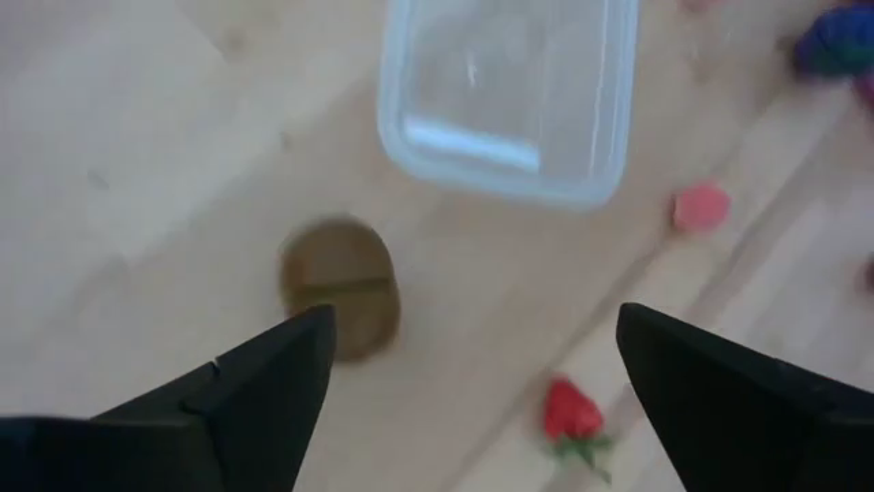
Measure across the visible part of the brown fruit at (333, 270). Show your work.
Real size ~ 6.3 cm
Edges: (317, 221), (363, 359)
Size in the image = sqrt((363 - 317)**2 + (359 - 221)**2) = 145 px
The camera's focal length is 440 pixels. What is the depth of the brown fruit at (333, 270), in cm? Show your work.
Depth = focal length * real size / size in the image = 440 * 6.3 / 145 = 19.1 cm
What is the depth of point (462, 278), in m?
0.24
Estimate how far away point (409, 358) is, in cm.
23.4
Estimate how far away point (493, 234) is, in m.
0.25
